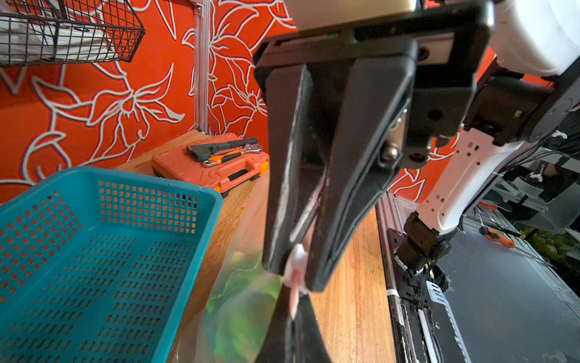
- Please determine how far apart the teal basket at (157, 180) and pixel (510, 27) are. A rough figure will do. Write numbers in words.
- Nineteen inches
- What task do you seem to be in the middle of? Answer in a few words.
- Handling a clear plastic bag
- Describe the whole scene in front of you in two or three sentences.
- Black gripper fingers are pinching the top of a clear plastic bag with something green in it, above a wooden table. A teal perforated basket is on the left, with an orange case behind it and a black wire basket above. The wall behind is orange-red with white floral line drawings, and a white and black robot arm is on the right.
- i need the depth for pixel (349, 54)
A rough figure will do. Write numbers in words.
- Three inches
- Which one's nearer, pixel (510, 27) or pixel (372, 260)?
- Pixel (510, 27)
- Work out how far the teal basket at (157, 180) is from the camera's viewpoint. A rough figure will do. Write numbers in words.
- Fifteen inches
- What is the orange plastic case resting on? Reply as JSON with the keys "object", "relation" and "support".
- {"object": "orange plastic case", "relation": "on", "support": "wooden table"}
